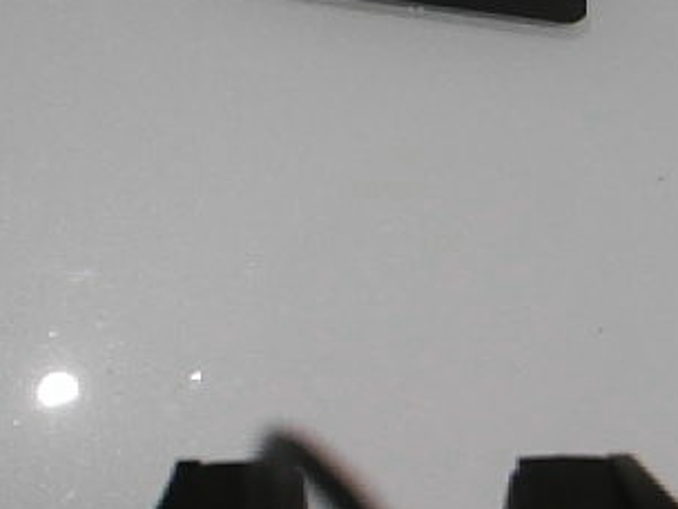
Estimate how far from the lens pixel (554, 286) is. Close to 40.4 centimetres.
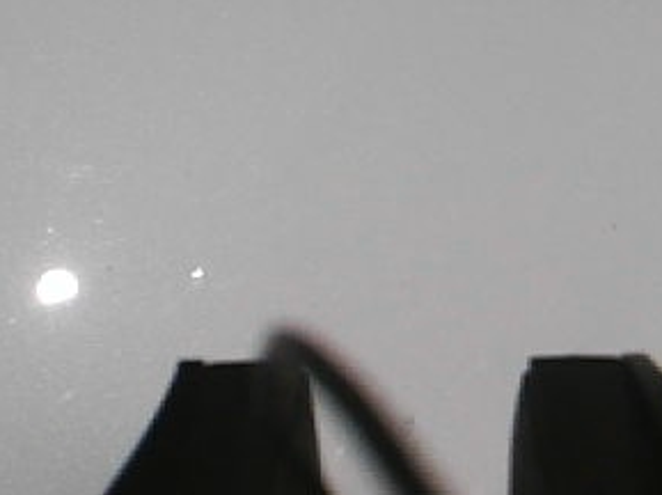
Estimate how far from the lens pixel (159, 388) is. Close to 35.1 centimetres.
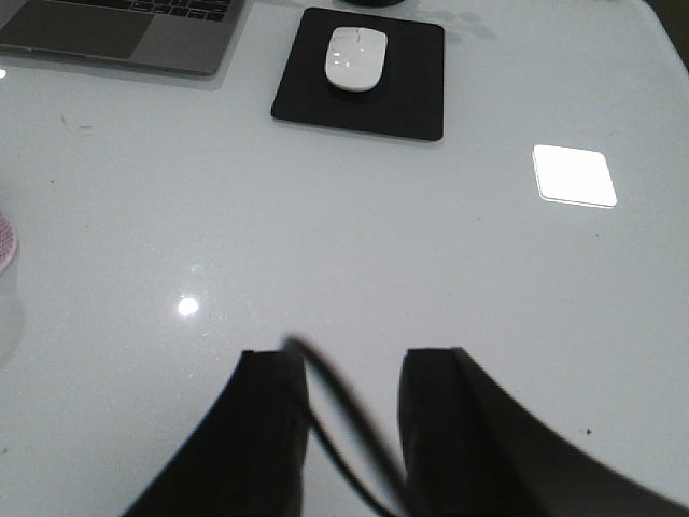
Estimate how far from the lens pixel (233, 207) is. Close to 42.8 centimetres.
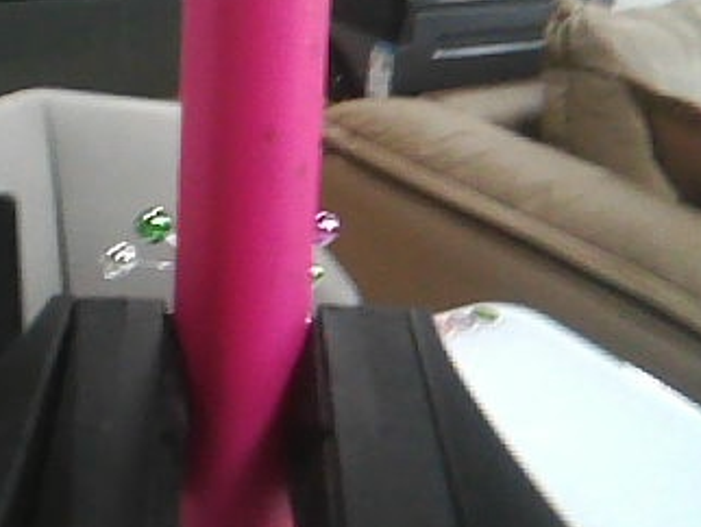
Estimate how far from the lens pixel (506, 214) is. Close to 154.0 centimetres.
